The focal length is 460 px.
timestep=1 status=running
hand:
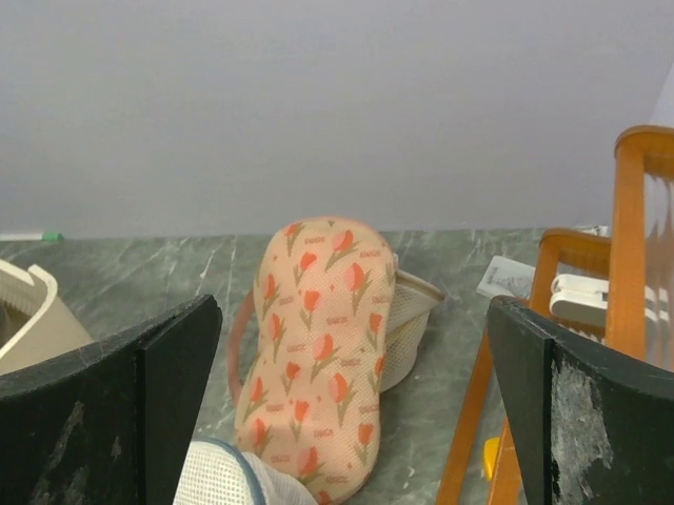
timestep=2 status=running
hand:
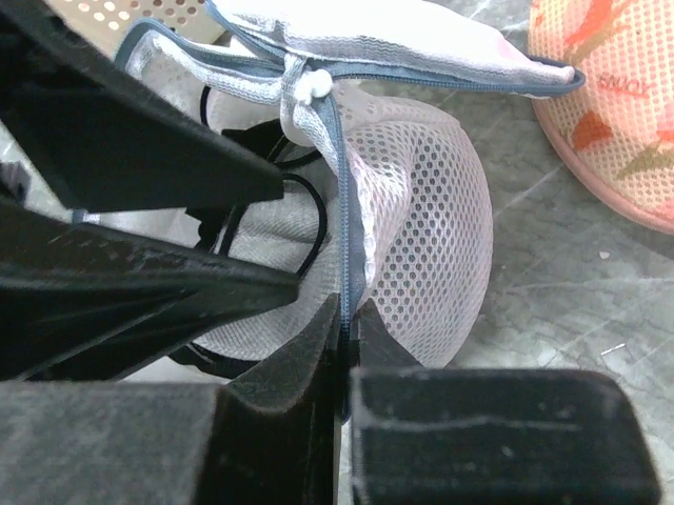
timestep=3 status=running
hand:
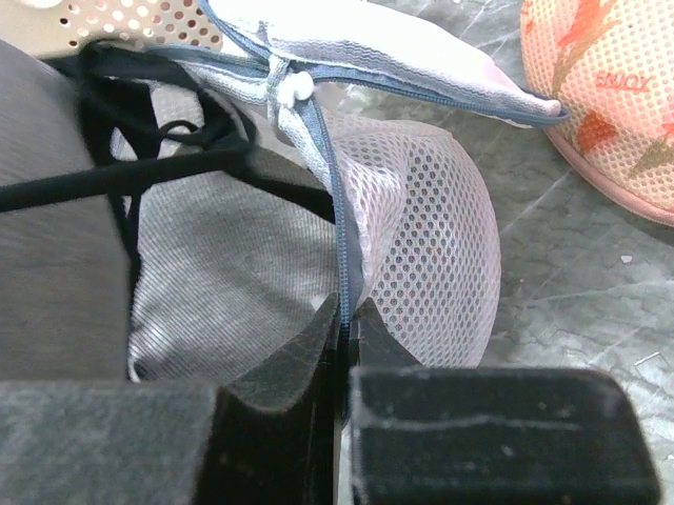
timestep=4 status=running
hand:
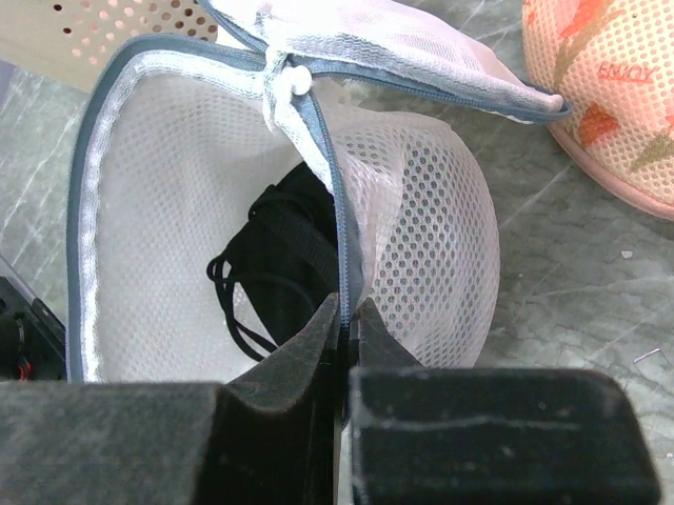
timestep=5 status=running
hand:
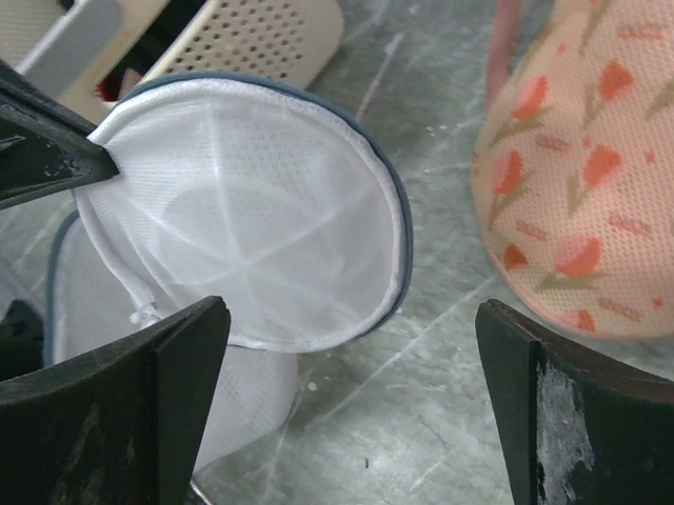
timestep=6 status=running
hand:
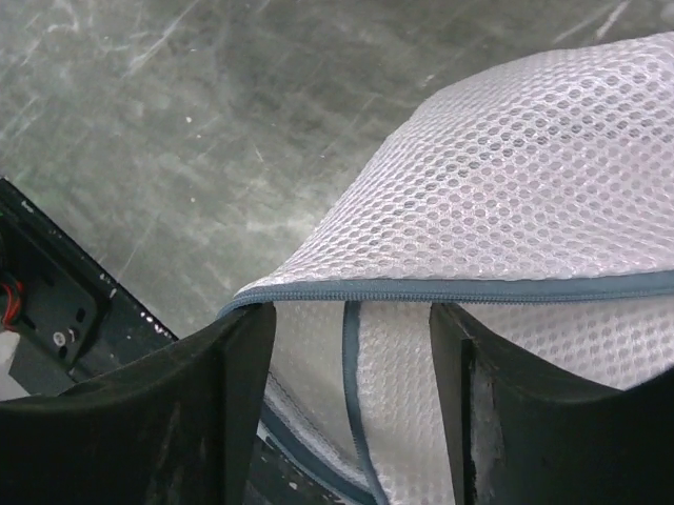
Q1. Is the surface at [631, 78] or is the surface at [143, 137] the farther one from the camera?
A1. The surface at [143, 137].

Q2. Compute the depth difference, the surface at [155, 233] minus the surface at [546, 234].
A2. The surface at [155, 233] is farther by 16.7 centimeters.

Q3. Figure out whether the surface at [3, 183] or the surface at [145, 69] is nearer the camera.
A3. The surface at [145, 69].

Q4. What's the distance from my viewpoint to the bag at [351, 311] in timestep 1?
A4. Looks like 49.5 centimeters.

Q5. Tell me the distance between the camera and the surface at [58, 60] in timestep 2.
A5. Approximately 12.0 centimeters.

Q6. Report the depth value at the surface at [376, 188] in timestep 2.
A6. 14.2 centimeters or so.

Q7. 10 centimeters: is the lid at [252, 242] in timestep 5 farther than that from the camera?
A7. Yes

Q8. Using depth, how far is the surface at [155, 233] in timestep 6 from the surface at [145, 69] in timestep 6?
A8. I'd say 9.4 centimeters.

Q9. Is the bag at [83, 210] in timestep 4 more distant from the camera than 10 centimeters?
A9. Yes

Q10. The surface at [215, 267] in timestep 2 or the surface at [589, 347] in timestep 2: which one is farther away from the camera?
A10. Probably the surface at [589, 347] in timestep 2.

